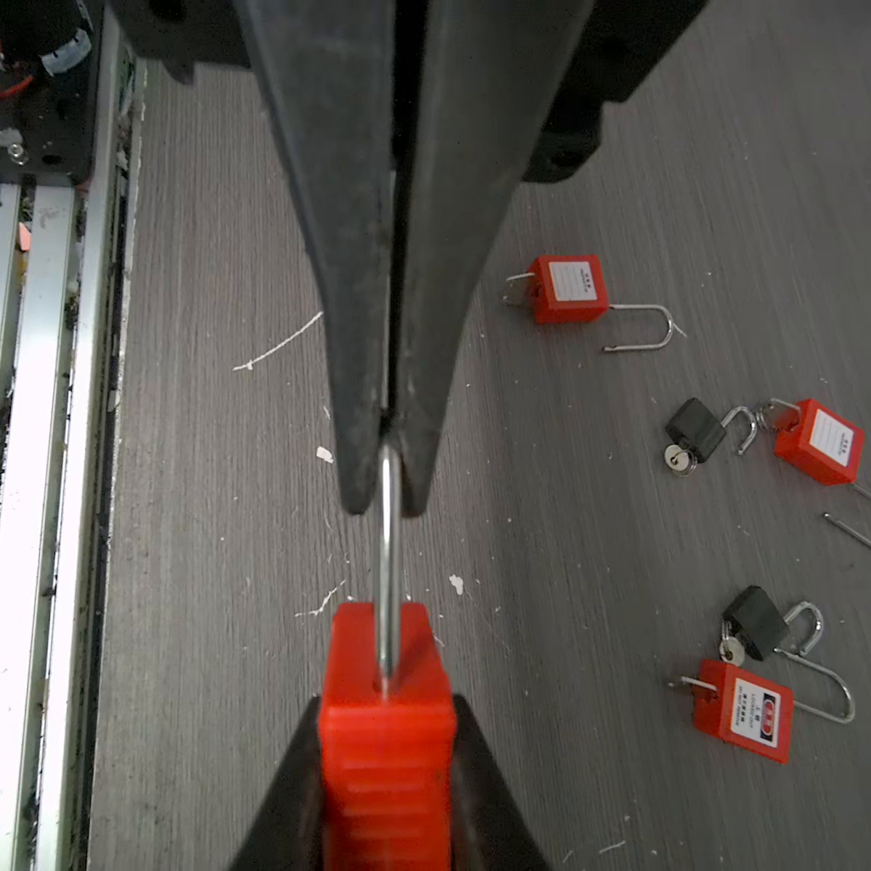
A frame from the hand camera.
If fog creeps into the image from the top edge, which of the red padlock located at column 384, row 655 or the key located at column 513, row 291 is swallowed first?
the key
Suppose you tipped the photo onto its side so its top edge faced right. Which of the red padlock located at column 384, row 655 or the key located at column 513, row 291 would sit nearer the left edge?
the red padlock
